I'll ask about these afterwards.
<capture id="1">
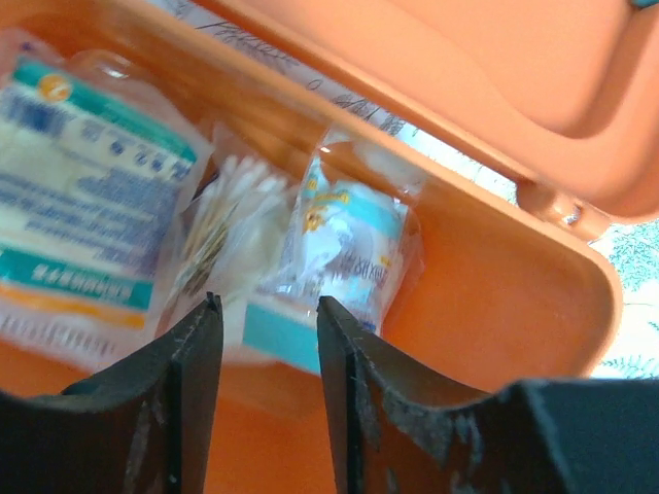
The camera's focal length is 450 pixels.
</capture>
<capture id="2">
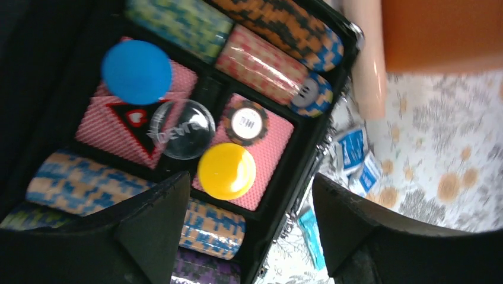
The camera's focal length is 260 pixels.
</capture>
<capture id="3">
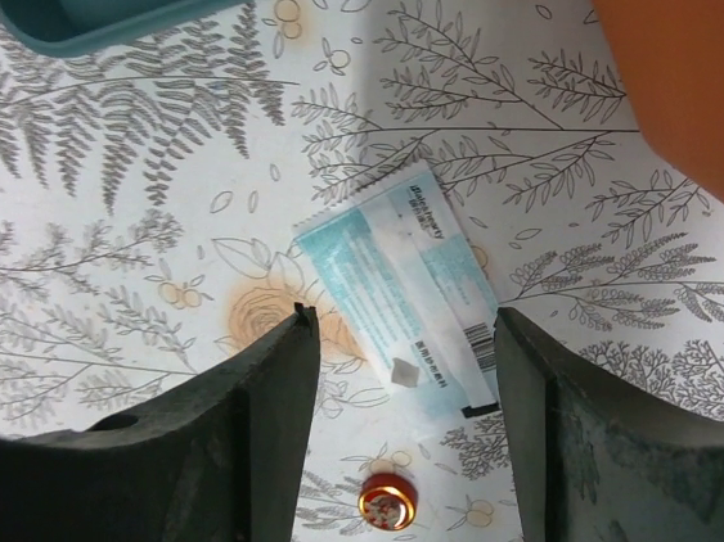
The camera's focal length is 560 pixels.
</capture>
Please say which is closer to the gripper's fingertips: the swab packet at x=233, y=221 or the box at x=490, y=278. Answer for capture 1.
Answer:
the swab packet
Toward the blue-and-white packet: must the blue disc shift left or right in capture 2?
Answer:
right
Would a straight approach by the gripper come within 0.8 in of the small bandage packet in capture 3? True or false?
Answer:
false
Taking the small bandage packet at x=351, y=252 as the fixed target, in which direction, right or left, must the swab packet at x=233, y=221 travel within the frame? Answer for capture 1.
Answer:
right
